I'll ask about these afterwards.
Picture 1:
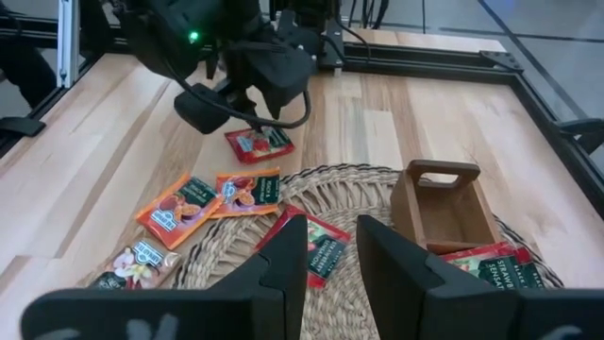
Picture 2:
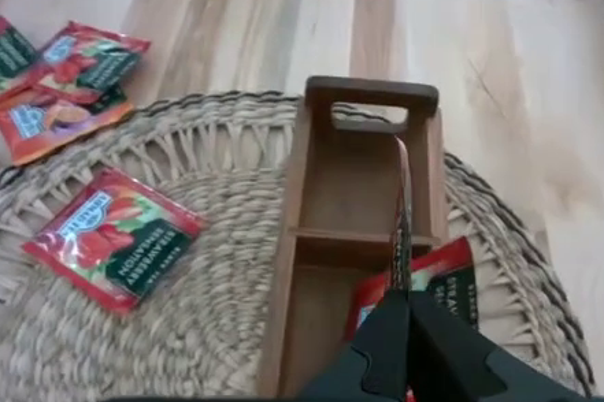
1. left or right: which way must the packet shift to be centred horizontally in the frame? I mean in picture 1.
Right
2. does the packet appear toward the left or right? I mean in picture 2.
Left
